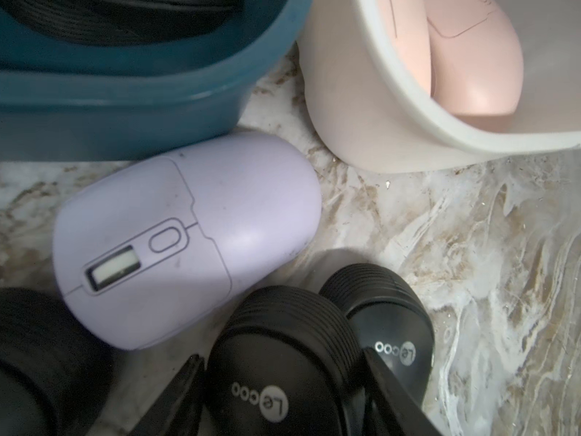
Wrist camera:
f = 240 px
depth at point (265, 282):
11.8 cm
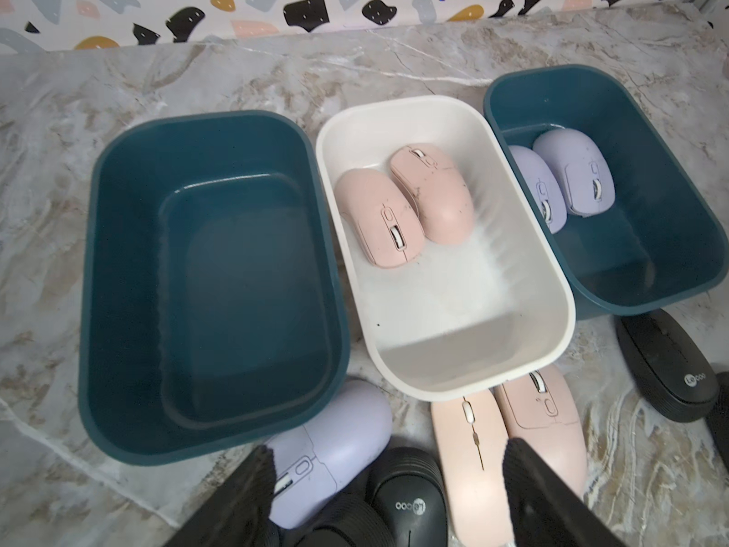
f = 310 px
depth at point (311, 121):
35.7 cm
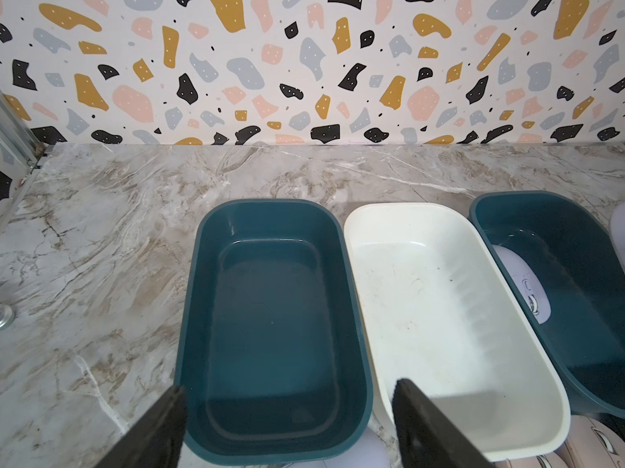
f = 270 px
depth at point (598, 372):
33.1 cm
